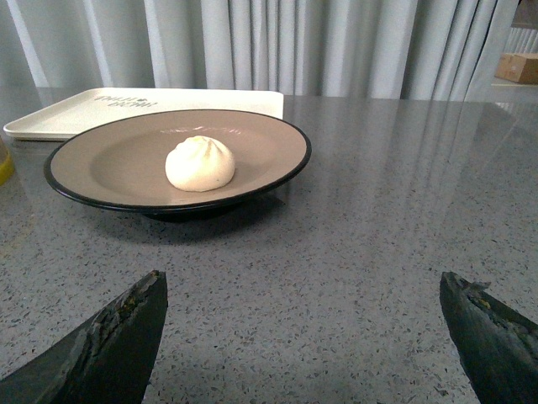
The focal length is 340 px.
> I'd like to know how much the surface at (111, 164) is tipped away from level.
about 43°
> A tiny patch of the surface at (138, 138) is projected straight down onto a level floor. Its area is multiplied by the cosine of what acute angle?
about 35°
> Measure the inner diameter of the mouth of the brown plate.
about 20.5 cm
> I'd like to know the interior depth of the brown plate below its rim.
about 3.6 cm
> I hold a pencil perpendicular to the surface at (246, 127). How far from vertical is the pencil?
about 37°
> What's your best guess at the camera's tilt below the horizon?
about 30°
